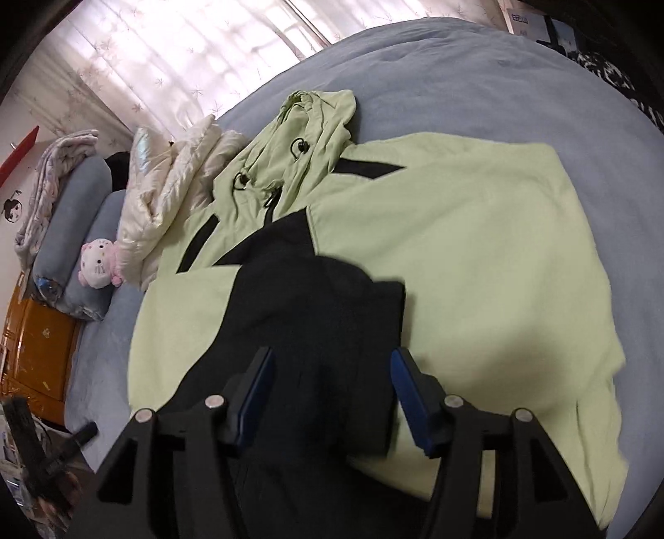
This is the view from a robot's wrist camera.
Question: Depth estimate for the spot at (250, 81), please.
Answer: About 83.3 centimetres.

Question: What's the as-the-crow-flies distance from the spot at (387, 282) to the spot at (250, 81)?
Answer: About 121.0 centimetres.

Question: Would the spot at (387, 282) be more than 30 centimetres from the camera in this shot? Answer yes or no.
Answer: No.

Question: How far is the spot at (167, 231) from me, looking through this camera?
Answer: About 34.2 centimetres.

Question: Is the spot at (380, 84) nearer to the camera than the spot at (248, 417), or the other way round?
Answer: The spot at (248, 417).

